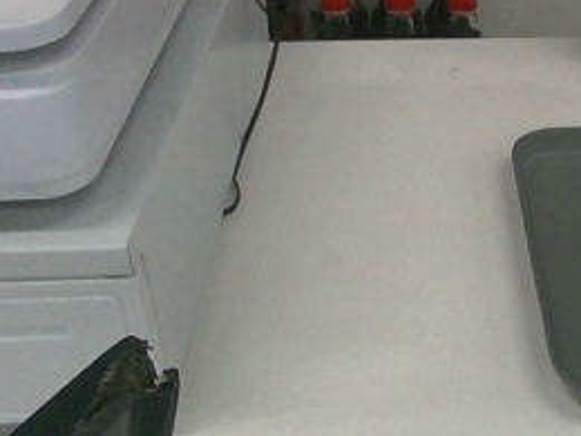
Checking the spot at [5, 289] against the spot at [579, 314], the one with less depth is the spot at [5, 289].
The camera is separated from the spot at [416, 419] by 420 millimetres.
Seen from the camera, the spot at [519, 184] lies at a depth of 548 millimetres.
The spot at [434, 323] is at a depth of 473 millimetres.
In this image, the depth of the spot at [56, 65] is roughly 351 millimetres.
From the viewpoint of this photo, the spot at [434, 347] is 458 millimetres away.
